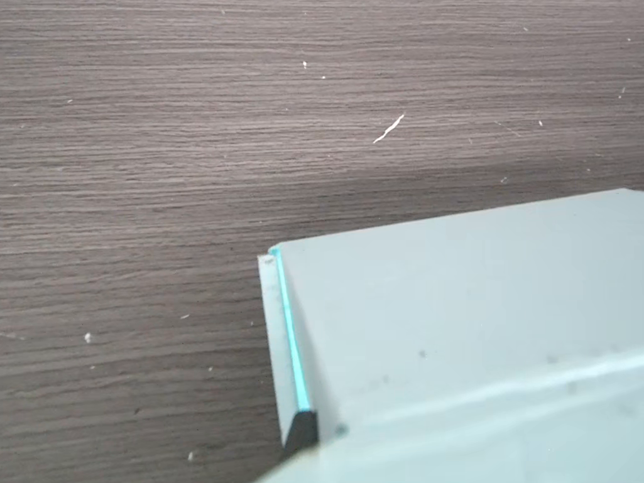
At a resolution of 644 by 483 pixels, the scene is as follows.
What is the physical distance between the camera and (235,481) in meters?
0.16

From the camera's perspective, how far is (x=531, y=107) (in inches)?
8.83

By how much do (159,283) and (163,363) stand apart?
0.03 m

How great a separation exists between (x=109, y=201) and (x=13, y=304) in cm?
5.1

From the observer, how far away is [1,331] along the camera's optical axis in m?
0.17

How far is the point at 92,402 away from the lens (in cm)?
16.2

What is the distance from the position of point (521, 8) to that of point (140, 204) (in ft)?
0.80

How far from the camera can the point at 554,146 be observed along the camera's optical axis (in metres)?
0.22

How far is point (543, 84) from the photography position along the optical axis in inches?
9.06

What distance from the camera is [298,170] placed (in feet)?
0.65

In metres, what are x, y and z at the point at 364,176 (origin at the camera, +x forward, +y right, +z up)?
(0.202, 0.021, 0.030)

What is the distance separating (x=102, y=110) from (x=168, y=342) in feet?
0.36

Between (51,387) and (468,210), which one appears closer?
(51,387)

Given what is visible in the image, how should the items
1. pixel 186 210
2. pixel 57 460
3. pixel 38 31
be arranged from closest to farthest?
pixel 57 460 → pixel 186 210 → pixel 38 31

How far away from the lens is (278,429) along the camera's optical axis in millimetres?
166

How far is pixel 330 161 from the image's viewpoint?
0.663 ft

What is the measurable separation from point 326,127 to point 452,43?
92mm

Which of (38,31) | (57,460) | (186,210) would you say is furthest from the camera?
(38,31)

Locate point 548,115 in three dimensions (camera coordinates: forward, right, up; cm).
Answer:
(22.4, 12.2, 6.4)

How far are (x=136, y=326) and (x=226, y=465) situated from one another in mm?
60

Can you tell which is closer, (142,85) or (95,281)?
(95,281)

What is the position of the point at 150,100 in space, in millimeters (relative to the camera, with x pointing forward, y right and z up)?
(202, -85, 66)

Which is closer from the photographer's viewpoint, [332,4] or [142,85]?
[142,85]
